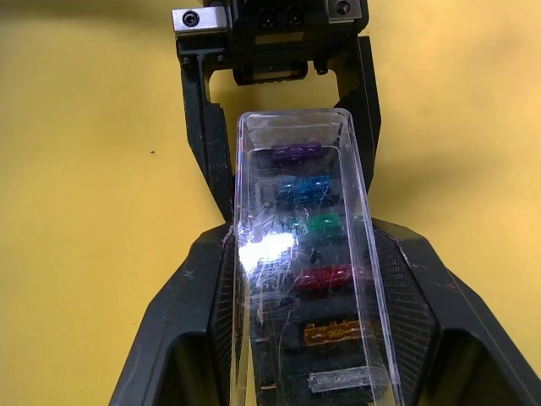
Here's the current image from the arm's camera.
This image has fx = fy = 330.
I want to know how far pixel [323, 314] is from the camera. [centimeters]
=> Depth: 8.3 centimetres.
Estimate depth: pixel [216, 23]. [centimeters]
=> It's roughly 11.8 centimetres from the lens.
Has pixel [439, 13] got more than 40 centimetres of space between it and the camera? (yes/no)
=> No
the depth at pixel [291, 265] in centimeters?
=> About 8.8 centimetres.
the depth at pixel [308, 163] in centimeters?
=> 10.5 centimetres, roughly.
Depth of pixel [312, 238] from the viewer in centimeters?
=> The camera is 9.2 centimetres from pixel [312, 238].
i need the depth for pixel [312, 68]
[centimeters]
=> Roughly 17.6 centimetres from the viewpoint.
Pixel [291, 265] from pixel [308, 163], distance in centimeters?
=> That's roughly 3.4 centimetres.
